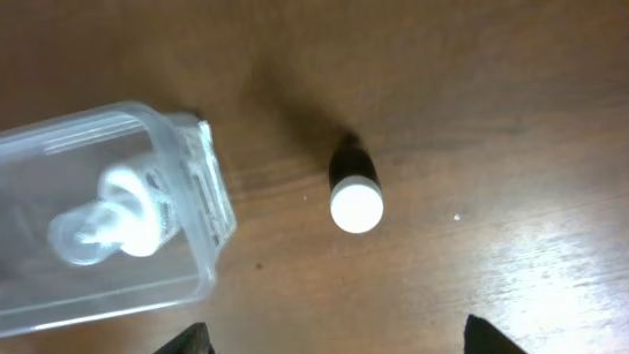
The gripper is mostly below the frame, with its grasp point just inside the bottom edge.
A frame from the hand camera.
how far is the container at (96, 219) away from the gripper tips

17.9 cm

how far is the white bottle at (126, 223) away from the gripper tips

17.1 cm

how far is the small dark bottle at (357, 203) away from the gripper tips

11.9 cm

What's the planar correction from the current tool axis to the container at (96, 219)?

left: 13.1 cm and down: 2.5 cm

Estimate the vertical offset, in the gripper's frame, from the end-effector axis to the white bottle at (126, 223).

down: 2.9 cm

